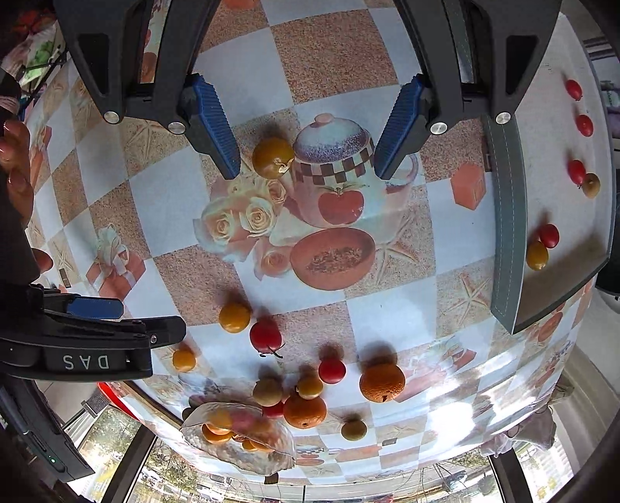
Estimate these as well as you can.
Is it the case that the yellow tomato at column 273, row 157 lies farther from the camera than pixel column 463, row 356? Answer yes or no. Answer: No.
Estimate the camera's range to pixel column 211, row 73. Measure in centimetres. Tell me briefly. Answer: About 11.6 cm from the camera.
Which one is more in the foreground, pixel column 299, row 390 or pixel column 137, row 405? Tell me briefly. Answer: pixel column 299, row 390
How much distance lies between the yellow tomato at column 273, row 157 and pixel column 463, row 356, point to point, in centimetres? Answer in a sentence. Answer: I get 23.1 cm.
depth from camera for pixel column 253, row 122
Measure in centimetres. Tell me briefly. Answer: 12.6 cm.
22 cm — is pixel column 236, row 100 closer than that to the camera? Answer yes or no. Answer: Yes.
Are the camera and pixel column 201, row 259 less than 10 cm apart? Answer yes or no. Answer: No.
